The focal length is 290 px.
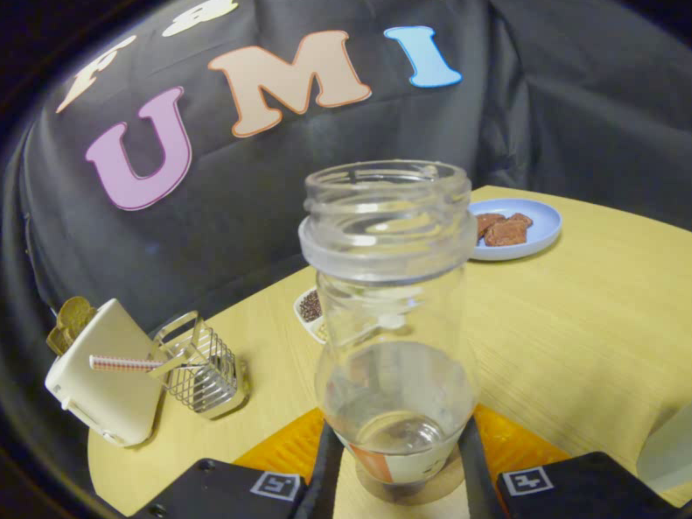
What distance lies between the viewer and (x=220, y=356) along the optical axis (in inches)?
11.06

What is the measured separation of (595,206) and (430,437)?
625mm

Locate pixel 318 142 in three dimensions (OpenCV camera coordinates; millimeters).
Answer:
(-74, -298, 590)

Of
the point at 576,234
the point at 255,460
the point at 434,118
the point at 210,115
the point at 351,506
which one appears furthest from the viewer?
the point at 434,118

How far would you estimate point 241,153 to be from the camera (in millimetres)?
554

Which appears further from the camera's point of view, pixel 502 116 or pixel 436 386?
pixel 502 116

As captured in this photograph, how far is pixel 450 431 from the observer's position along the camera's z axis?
0.265ft

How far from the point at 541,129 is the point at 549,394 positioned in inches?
38.75

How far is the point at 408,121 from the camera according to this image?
624 millimetres

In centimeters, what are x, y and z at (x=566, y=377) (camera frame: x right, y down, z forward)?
(16.9, 10.3, 15.6)

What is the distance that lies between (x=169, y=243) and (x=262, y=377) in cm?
46.7

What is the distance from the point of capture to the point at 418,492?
120 mm

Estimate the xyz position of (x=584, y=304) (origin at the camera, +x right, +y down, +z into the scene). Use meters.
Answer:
(0.244, 0.046, 0.218)

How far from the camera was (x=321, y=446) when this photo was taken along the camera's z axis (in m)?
0.090

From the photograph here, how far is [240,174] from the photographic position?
1.859ft

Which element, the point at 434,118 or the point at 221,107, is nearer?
the point at 221,107

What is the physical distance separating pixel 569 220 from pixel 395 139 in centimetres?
43.9

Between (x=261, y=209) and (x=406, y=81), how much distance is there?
509mm

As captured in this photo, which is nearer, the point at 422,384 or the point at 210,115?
the point at 422,384

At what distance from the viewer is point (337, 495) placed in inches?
5.20

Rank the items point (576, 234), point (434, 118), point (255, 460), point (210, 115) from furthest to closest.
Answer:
1. point (434, 118)
2. point (210, 115)
3. point (576, 234)
4. point (255, 460)

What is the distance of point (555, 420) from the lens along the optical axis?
129 millimetres

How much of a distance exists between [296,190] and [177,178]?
281 mm
